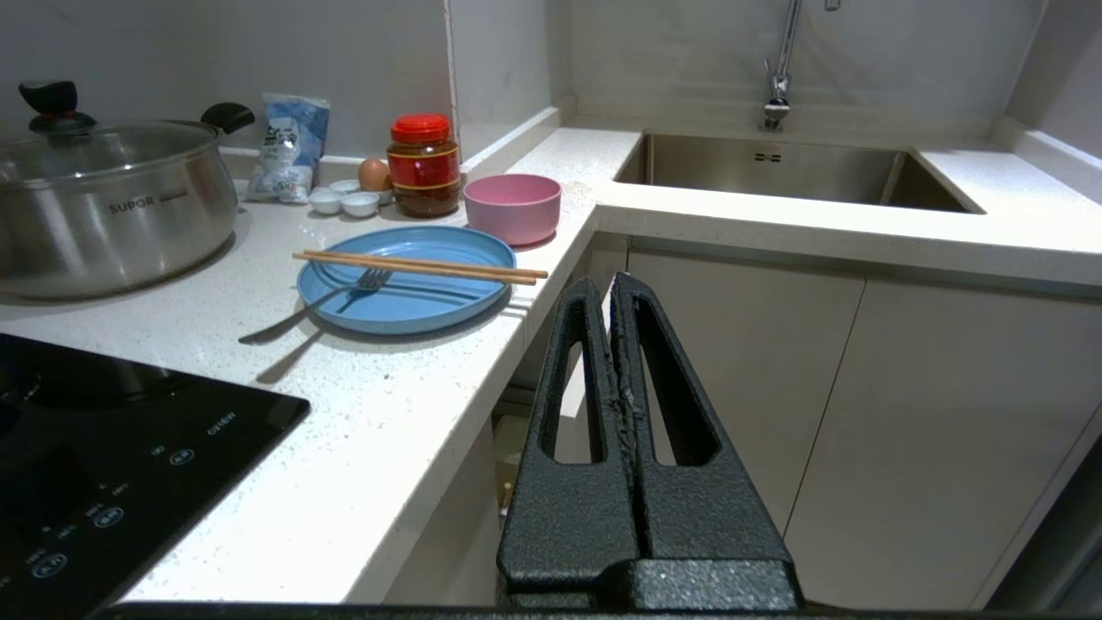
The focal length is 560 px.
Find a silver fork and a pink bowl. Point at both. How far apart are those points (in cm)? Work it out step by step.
Silver fork: at (314, 306), depth: about 47.1 cm
Pink bowl: at (512, 207), depth: about 60.3 cm
Gap across the image: about 19.1 cm
Depth gap = 60.3 - 47.1 = 13.2 cm
Total distance = sqrt(gap across the image^2 + depth gap^2) = sqrt(19.1^2 + 13.2^2) = 23.2 cm
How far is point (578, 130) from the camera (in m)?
1.143
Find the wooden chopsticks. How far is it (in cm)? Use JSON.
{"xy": [422, 266], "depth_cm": 51.9}
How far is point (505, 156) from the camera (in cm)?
89.0
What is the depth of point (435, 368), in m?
0.436
